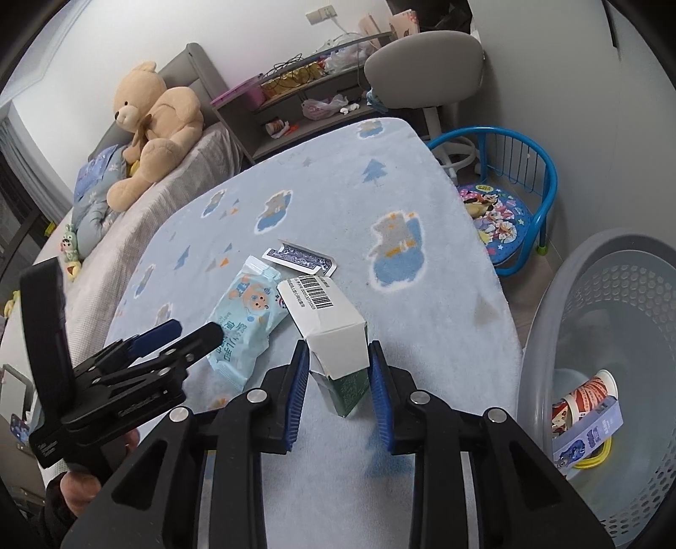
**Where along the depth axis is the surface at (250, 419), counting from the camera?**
6.7 centimeters.

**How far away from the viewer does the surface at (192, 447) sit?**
5.8 centimeters.

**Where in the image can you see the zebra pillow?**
Not in view.

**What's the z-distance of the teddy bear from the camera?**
97.1 centimeters.

